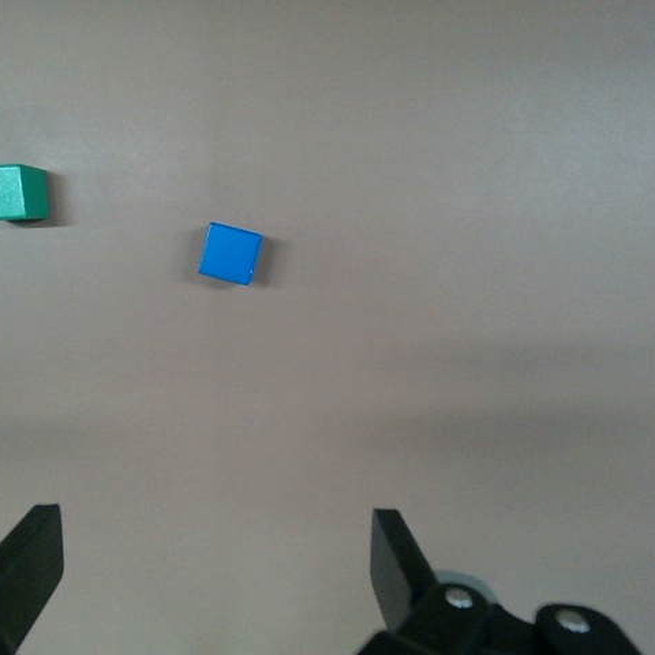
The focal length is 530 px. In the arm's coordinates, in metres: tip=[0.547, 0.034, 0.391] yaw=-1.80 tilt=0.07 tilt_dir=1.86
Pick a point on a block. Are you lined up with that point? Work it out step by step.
Block: pixel (231, 249)
Where the gripper would land: (266, 329)
Error right in the image ≈ -0.029 m
Error up in the image ≈ 0.084 m
Image right, in the arm's axes = (cos(yaw), sin(yaw)) = (cos(-1.80), sin(-1.80)) = (-0.227, -0.974)
Image up, in the arm's axes = (-sin(yaw), cos(yaw)) = (0.974, -0.227)
Move = error right · image right + error up · image up = -0.029 · (-0.227, -0.974) + 0.084 · (0.974, -0.227) = (0.088, 0.009) m
Goal = tip + move = (0.547, 0.034) + (0.088, 0.009) = (0.635, 0.043) m
Distance to move = √(0.088² + 0.009²) = 0.088 m
Lined up (within 0.02 m)? 0.088 ≥ 0.02, so no
